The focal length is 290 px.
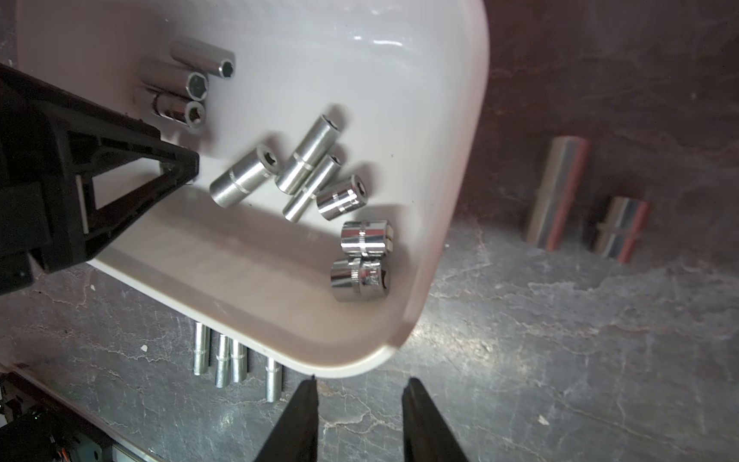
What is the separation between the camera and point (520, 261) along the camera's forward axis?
0.158 meters

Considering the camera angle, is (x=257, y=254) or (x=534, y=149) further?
(x=257, y=254)

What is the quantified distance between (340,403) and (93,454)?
0.332 m

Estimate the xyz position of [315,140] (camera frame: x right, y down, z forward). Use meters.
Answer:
(-0.032, -0.049, 0.167)

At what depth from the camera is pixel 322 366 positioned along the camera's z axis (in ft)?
0.417

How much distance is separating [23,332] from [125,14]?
1.317 feet

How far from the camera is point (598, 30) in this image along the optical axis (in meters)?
0.133

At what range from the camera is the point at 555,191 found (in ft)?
0.445

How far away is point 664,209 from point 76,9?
0.328 m

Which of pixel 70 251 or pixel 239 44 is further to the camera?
pixel 239 44

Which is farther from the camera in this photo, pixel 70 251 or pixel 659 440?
pixel 659 440

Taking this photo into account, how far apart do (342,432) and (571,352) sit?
16.0 centimetres

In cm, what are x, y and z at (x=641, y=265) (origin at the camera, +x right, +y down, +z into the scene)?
(12.7, 1.5, 14.3)

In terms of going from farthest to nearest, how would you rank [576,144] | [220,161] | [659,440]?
[220,161] > [659,440] > [576,144]

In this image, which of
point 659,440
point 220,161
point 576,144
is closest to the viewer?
point 576,144

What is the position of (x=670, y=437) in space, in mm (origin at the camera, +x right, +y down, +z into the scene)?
(150, 96, 152)

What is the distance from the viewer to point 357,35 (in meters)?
0.159

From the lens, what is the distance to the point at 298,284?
19.2 centimetres

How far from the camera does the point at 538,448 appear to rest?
0.565 ft

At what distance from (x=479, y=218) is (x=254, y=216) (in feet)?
0.484

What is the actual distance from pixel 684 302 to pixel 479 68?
14.4 centimetres

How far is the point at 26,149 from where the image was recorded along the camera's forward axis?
0.380 feet

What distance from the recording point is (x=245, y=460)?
0.823 ft
